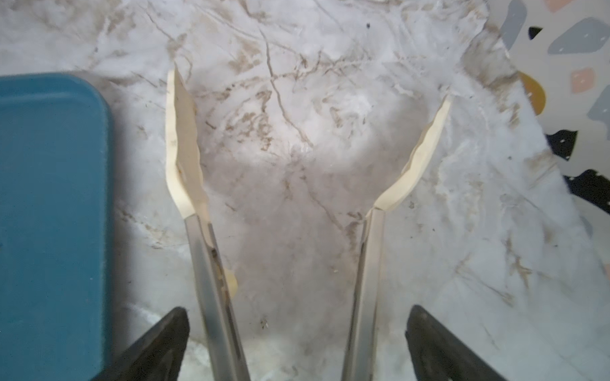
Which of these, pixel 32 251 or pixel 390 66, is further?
pixel 390 66

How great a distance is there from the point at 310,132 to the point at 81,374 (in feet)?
0.562

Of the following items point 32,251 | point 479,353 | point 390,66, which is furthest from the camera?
point 390,66

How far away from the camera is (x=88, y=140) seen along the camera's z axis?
0.133 meters

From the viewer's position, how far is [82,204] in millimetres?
123

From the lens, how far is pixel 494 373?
0.063 meters

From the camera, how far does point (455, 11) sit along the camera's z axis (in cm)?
20.2

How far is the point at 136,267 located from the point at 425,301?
168 mm

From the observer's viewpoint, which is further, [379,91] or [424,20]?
[424,20]

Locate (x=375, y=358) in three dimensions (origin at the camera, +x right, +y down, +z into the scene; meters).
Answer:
(0.039, 0.087, 0.127)

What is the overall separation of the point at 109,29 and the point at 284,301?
216mm

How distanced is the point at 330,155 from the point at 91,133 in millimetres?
150

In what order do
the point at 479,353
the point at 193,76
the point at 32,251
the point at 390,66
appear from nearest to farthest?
the point at 32,251
the point at 479,353
the point at 193,76
the point at 390,66

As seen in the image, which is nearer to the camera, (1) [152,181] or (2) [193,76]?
(1) [152,181]

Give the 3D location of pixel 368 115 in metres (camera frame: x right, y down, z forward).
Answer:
(0.046, -0.051, 0.166)

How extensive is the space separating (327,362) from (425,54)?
21.9 cm

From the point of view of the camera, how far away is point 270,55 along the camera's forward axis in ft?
0.555

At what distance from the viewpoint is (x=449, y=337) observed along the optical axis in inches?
2.98

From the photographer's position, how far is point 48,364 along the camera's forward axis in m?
0.103

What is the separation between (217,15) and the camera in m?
0.173

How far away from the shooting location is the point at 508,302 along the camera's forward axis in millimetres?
144

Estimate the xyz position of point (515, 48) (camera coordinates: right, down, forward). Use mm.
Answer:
(229, -145, 253)

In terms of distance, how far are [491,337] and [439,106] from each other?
145 millimetres
